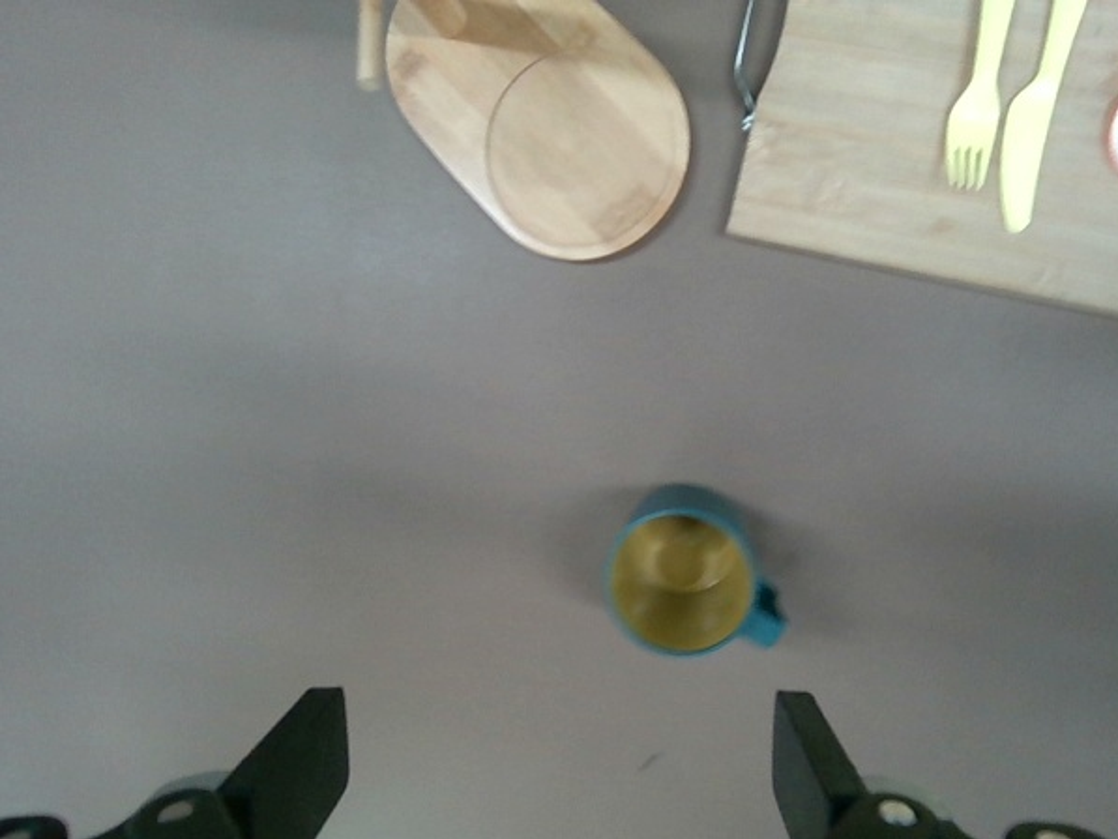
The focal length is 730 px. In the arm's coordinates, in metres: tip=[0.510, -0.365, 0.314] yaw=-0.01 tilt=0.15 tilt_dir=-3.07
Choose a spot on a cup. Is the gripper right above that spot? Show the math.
Cup: at (688, 590)
Spot straight below the gripper: (660, 508)
Error right in the image ≈ 0.017 m
Error up in the image ≈ -0.059 m
Image right, in the arm's axes = (cos(yaw), sin(yaw)) = (cos(-0.01), sin(-0.01)) = (1.000, -0.010)
Image up, in the arm's axes = (-sin(yaw), cos(yaw)) = (0.010, 1.000)
Move = error right * image right + error up * image up = 0.017 * (1.000, -0.010) + (-0.059) * (0.010, 1.000) = (0.016, -0.059) m
New position = tip + move = (0.510, -0.365) + (0.016, -0.059) = (0.526, -0.424) m
Distance to move = sqrt(0.016^2 + (-0.059)^2) = 0.061 m
Lined up (within 0.02 m)? 0.061 >= 0.02, so no
